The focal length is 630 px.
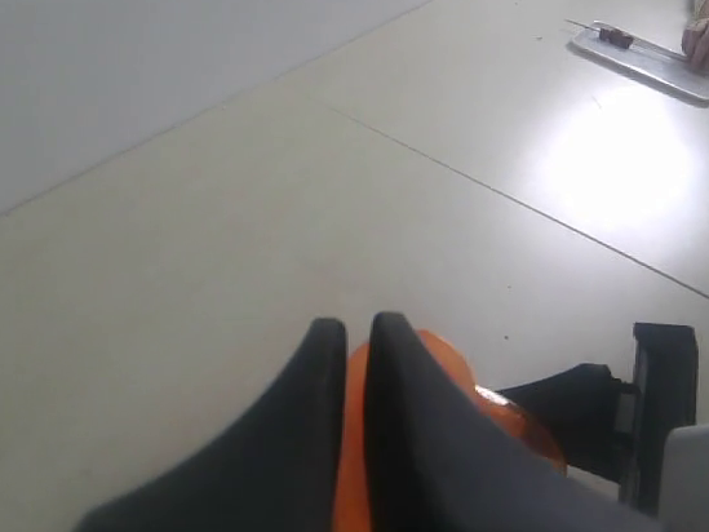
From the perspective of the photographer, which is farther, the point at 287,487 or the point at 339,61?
the point at 339,61

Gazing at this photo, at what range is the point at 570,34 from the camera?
2.917 ft

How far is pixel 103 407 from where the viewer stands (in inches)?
15.79

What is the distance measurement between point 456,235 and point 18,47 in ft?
1.20

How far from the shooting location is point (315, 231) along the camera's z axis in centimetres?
54.0

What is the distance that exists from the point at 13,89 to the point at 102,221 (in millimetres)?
114

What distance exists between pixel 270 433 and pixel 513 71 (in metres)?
0.77

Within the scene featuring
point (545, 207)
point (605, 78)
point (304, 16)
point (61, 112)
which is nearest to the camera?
point (61, 112)

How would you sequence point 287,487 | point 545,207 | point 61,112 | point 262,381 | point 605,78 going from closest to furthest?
1. point 287,487
2. point 262,381
3. point 61,112
4. point 545,207
5. point 605,78

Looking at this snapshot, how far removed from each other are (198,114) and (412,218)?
0.790 ft

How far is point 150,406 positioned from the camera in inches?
16.05

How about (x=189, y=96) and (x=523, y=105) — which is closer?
(x=189, y=96)

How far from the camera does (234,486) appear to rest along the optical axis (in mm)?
64

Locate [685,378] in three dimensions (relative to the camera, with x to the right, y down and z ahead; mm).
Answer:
(116, 39, 227)

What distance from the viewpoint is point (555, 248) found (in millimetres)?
563

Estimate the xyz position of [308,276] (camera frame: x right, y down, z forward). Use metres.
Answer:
(-0.037, 0.009, 0.504)

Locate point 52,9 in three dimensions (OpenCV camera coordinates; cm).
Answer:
(-21.2, -18.0, 44.3)

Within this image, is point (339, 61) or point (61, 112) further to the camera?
point (339, 61)

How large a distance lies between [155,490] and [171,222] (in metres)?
0.48

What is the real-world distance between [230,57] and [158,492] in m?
0.61

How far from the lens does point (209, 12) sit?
570 mm

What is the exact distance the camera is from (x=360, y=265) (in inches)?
20.53

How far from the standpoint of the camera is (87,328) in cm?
43.7
